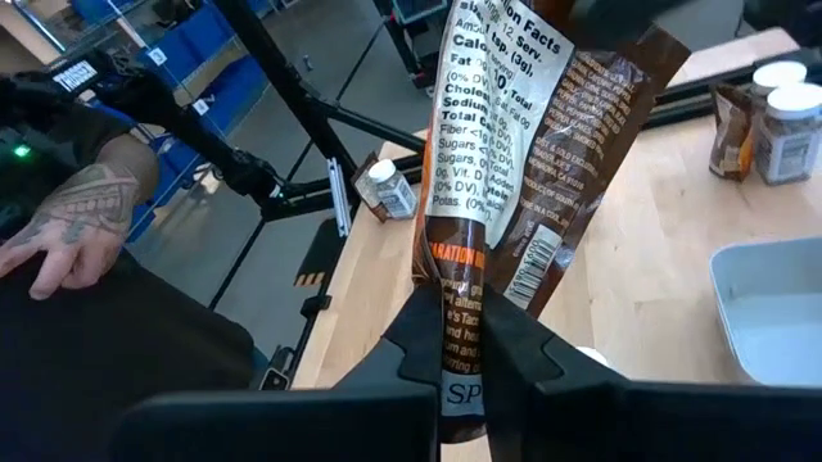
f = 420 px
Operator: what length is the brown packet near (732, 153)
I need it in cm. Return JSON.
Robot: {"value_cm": 11.3}
